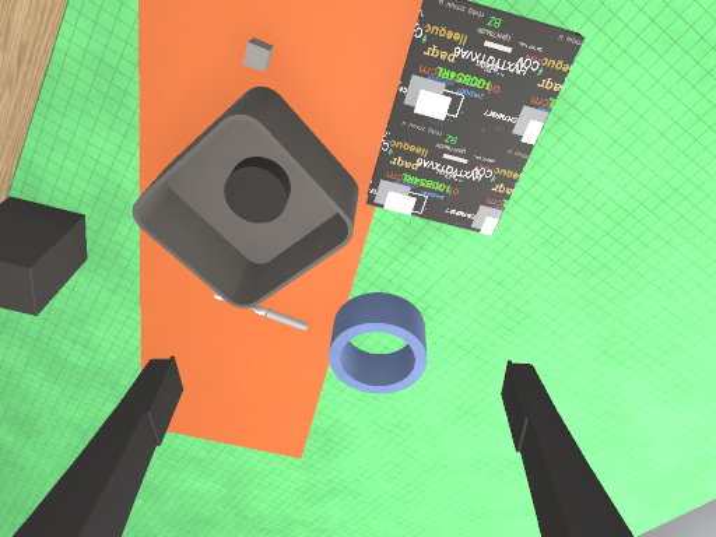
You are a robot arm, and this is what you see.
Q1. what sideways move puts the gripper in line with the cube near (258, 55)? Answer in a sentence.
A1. It's 80 mm left.

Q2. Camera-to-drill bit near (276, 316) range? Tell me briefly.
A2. Estimated at 556 mm.

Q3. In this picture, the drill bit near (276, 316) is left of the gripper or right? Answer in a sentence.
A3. I'm going with left.

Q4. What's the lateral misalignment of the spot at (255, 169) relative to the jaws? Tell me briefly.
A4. Something like 91 mm left.

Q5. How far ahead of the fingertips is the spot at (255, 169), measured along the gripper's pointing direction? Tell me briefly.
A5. 298 mm in the pointing direction.

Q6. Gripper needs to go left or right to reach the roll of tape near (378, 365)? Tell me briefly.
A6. Right for the roll of tape near (378, 365).

